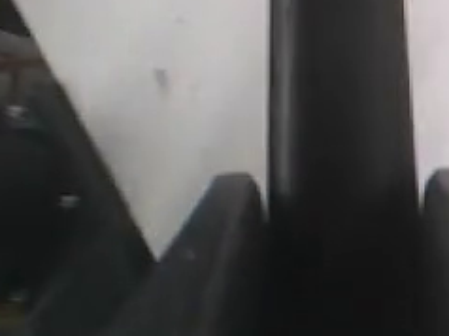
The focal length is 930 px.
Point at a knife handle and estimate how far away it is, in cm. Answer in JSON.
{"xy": [334, 12], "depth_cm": 11.9}
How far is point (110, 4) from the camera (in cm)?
53.9
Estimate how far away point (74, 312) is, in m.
0.520
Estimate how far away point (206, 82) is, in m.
0.469
